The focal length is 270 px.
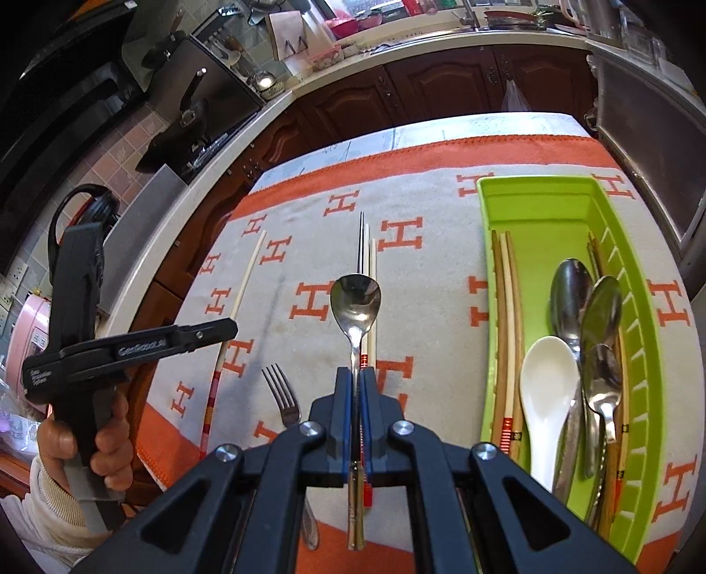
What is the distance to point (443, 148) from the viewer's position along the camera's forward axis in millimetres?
315

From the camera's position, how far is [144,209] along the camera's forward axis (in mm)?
426

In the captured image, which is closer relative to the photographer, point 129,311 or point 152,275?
point 129,311

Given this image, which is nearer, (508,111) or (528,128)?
(528,128)

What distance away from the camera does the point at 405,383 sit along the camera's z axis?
188 millimetres

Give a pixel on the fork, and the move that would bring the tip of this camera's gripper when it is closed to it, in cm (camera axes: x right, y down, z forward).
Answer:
(283, 393), offset (-6.5, 4.4, 9.8)

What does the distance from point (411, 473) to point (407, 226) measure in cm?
24.3

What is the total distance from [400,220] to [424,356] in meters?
0.151

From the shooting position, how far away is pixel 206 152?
0.668 metres

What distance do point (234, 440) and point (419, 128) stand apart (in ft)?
1.708

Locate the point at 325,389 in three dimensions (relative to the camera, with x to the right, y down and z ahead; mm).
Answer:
(-23, 70, 214)

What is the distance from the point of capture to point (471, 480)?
6.0 centimetres

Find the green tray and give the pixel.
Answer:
(636, 327)

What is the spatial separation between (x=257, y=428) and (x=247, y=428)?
13mm

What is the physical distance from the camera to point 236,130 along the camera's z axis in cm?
64.4

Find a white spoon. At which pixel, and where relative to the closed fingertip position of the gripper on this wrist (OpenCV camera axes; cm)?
(547, 389), offset (12.0, 1.7, 0.1)

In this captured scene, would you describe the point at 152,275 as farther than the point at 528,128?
Yes

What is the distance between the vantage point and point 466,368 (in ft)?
0.570

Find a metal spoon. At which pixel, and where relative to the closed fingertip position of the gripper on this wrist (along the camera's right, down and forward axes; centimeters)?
(355, 305), offset (0.0, -3.6, 1.6)

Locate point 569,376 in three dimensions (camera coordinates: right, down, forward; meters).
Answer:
(0.134, 0.045, 0.123)

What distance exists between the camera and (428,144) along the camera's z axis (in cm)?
33.5
